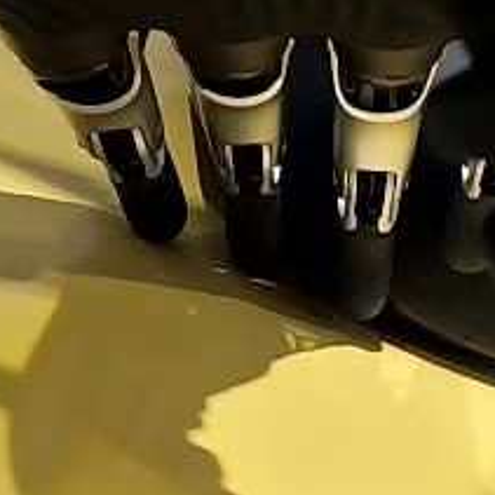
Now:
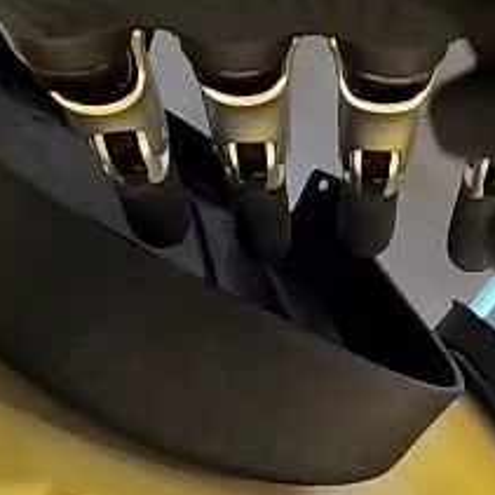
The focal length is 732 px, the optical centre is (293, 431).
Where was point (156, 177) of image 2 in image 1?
on the gripper
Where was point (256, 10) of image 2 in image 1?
on the gripper
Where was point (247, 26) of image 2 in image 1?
on the gripper
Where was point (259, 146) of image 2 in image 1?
on the gripper
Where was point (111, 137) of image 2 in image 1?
on the gripper
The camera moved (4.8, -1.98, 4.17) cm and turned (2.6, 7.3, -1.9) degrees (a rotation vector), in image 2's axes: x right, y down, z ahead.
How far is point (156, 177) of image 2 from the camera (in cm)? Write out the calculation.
In image 1: it moves with the camera, so can't triangulate
Estimated depth: about 16.0 cm
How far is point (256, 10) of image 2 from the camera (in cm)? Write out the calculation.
In image 1: it moves with the camera, so can't triangulate
Estimated depth: about 7.7 cm
